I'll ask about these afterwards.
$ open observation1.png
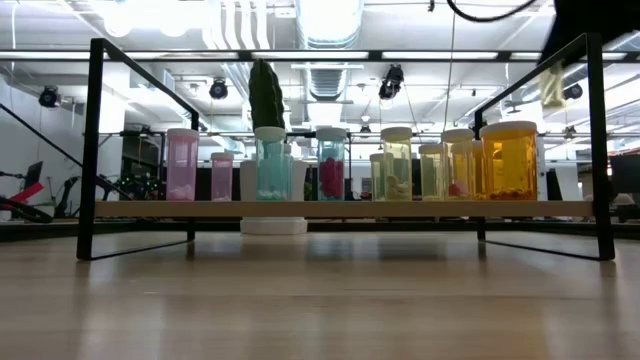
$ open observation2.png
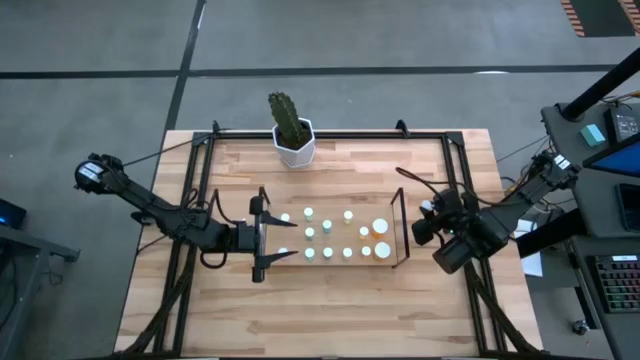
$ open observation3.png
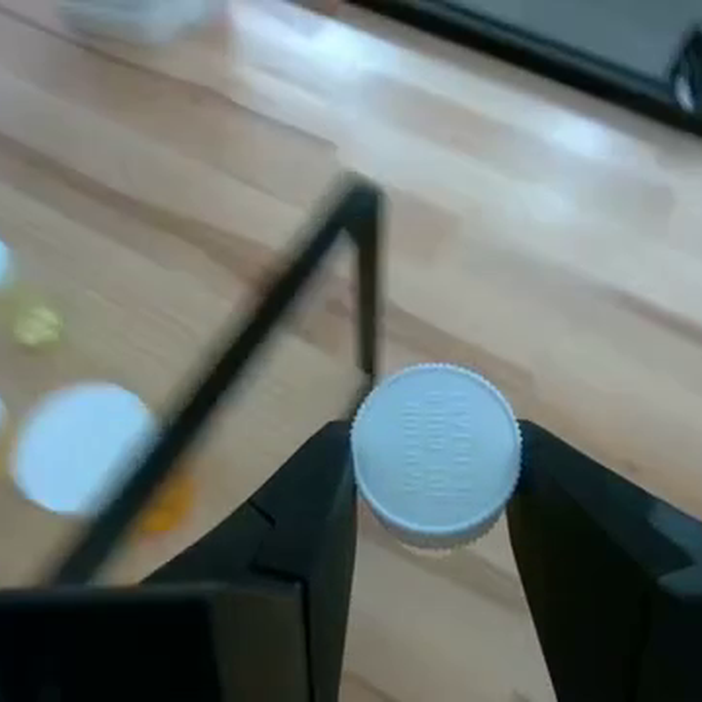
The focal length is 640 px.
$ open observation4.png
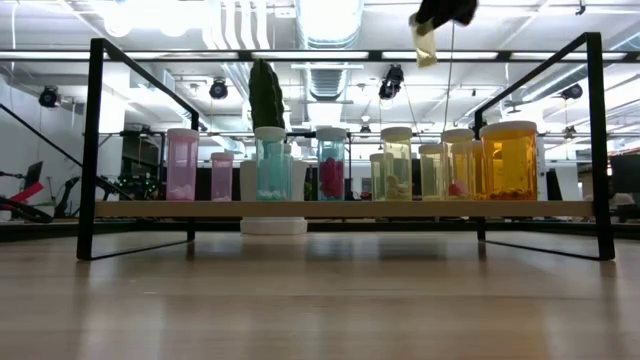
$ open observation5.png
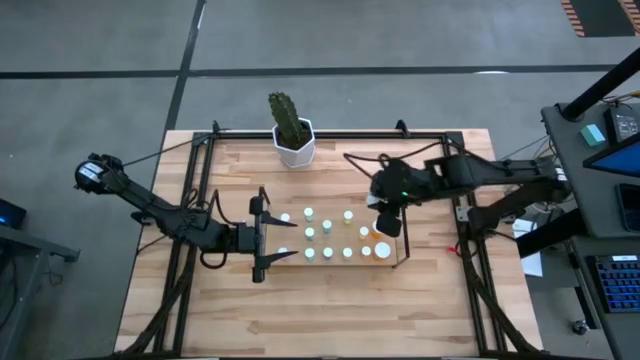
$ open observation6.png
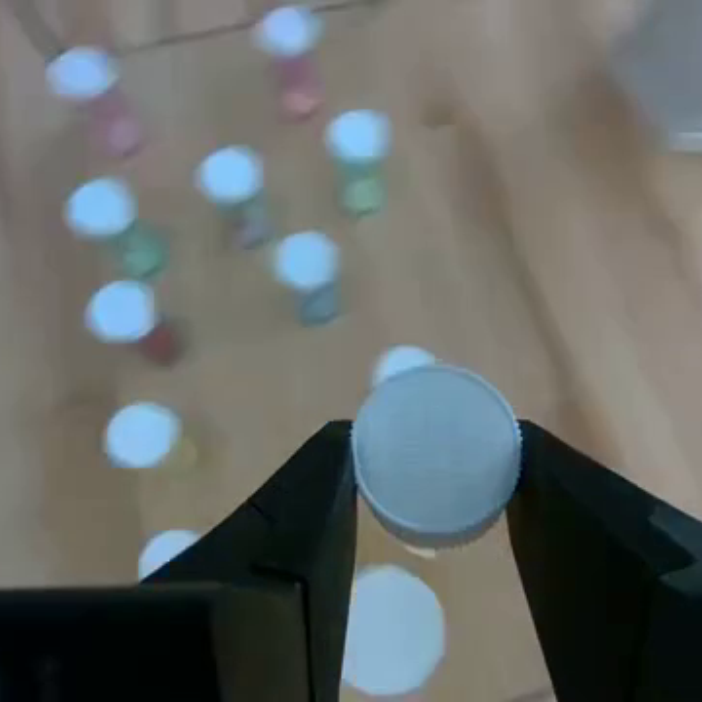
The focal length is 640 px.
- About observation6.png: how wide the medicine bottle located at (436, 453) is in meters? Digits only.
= 0.027
